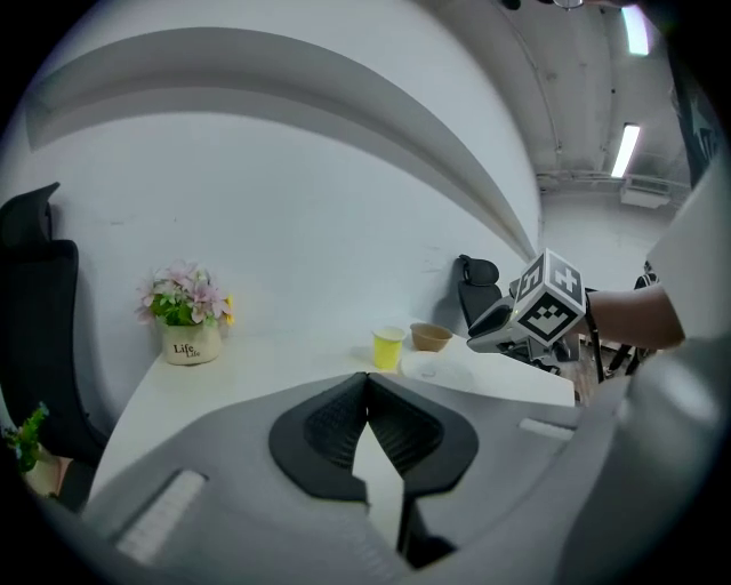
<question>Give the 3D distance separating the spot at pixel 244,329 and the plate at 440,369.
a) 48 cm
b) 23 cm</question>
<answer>a</answer>
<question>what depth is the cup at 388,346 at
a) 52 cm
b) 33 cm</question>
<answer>b</answer>
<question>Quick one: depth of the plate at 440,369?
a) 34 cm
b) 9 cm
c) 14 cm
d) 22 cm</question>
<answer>a</answer>
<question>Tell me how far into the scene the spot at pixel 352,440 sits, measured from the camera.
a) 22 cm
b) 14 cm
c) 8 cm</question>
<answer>c</answer>
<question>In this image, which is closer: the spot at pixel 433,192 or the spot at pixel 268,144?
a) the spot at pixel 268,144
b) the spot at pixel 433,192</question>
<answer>a</answer>
